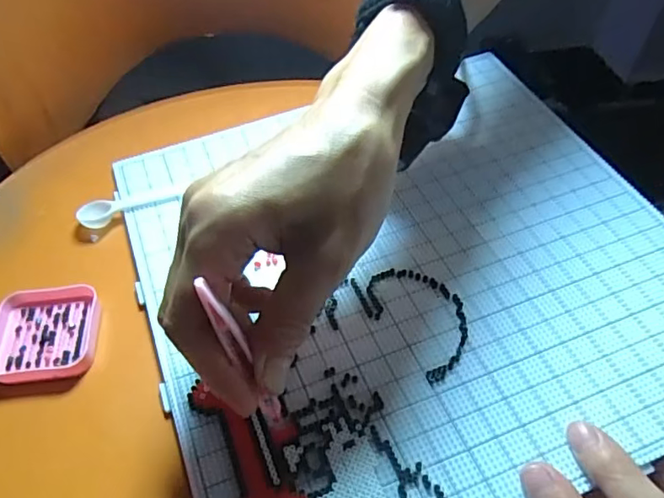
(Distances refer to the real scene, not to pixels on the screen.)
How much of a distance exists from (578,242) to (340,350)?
14.5 cm

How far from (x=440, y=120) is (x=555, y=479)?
0.575ft

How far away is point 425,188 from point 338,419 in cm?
15.2

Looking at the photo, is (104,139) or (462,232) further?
(104,139)

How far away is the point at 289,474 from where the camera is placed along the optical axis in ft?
0.713

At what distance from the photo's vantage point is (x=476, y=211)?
1.023 feet

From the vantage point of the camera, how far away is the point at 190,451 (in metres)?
0.228

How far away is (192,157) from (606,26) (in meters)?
0.836

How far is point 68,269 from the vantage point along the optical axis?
11.57 inches

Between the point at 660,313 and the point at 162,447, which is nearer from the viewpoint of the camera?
the point at 162,447

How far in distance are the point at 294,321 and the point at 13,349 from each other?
0.160m

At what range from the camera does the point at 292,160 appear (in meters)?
0.197

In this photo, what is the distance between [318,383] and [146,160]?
0.632 ft

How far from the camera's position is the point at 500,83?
0.382 meters

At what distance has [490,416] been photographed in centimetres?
23.5

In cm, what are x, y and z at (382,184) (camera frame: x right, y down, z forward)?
(1.9, -2.4, 20.7)

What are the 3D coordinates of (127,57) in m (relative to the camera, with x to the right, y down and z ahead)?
(-0.153, -0.141, 0.401)

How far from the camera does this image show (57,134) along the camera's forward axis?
0.382m

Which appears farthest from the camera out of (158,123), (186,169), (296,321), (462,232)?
(158,123)

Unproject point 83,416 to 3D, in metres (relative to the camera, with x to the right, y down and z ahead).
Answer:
(-0.117, 0.079, 0.243)

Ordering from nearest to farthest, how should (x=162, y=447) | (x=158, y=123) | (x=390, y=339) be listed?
(x=162, y=447), (x=390, y=339), (x=158, y=123)

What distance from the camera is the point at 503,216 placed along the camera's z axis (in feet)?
1.014
